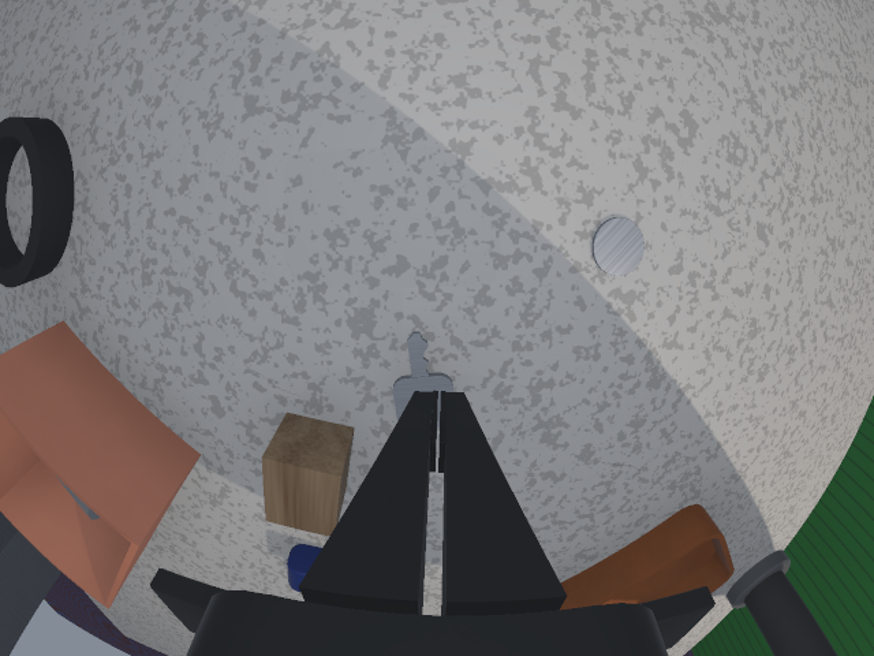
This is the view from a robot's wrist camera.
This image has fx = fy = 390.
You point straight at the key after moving 9mm left and 1mm up.
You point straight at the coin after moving 76mm right and 60mm up.
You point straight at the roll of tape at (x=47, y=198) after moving 192mm left and 100mm up.
